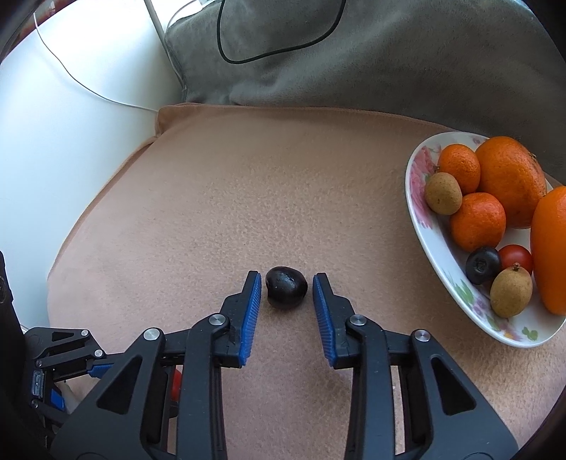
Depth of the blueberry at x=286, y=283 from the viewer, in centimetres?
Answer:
around 11.5 cm
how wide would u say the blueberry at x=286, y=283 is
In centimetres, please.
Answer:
around 2.3 cm
